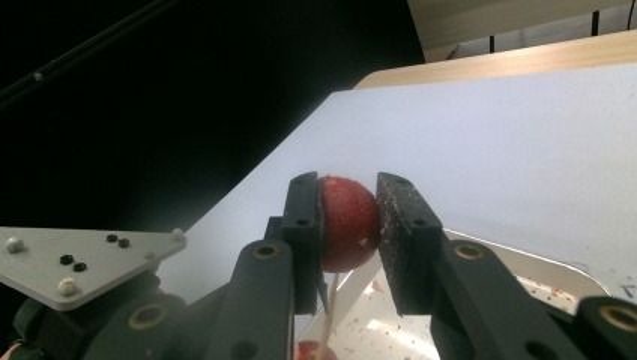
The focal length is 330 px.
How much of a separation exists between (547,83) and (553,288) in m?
0.232

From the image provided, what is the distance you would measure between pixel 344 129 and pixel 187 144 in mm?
704

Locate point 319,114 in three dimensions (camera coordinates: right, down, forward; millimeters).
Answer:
(2, -114, 574)

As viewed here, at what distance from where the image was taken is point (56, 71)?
87.7cm

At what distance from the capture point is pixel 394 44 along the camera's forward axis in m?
1.241

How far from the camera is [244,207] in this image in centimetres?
46.3

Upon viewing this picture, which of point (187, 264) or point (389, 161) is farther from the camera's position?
point (187, 264)

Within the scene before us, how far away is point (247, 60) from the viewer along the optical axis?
1.047 metres

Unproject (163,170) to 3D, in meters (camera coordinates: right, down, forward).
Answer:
(-0.476, -0.028, 0.999)

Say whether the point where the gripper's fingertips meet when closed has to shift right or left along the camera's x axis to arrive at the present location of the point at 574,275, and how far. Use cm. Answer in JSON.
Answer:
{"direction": "right", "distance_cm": 12.7}

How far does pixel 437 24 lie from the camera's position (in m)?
1.469

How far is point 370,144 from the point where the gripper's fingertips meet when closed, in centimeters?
30.9

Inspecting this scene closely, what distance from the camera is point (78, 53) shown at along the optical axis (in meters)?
0.892

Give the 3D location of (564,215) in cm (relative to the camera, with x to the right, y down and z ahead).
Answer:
(16.5, 2.4, 21.7)

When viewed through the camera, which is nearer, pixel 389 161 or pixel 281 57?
pixel 389 161

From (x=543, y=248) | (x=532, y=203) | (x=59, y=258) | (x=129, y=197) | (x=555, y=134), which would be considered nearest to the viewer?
(x=59, y=258)

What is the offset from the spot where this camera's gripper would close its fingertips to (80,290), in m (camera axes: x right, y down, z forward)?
(-0.096, 0.034, 0.007)

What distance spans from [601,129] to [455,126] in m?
0.123

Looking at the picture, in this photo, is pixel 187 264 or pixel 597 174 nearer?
pixel 597 174

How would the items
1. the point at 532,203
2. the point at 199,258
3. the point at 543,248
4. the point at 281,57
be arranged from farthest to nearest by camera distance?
the point at 281,57
the point at 199,258
the point at 532,203
the point at 543,248

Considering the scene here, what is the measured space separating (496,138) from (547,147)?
0.045 m

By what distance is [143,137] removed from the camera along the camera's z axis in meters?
0.970

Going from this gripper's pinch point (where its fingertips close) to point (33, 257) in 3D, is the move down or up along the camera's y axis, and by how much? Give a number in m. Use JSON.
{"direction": "down", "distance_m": 0.024}

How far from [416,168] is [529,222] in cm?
12.3

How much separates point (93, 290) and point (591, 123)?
34.6 centimetres

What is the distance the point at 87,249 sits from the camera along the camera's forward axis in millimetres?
140

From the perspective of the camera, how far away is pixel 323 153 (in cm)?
45.9
